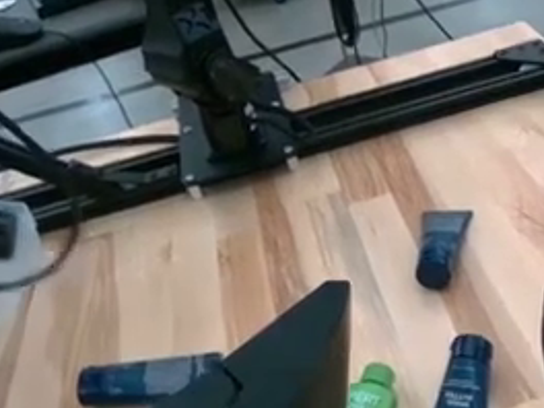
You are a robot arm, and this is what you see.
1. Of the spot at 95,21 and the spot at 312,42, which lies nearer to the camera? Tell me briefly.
It's the spot at 95,21.
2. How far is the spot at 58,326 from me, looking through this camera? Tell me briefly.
It's roughly 633 mm from the lens.
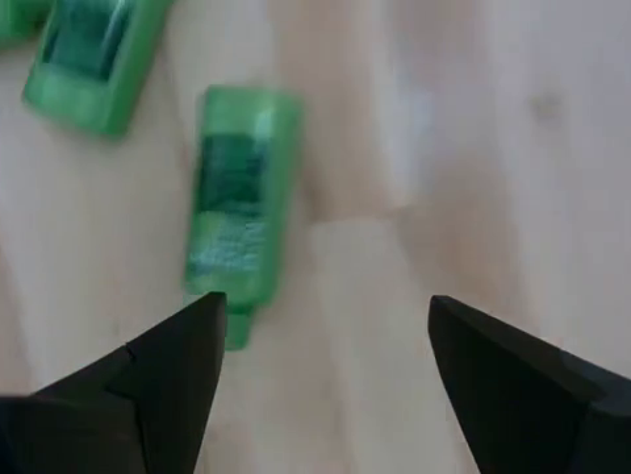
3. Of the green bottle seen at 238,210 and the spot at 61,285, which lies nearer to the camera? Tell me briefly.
It's the green bottle seen at 238,210.
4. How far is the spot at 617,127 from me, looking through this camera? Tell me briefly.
It's roughly 179 mm from the lens.
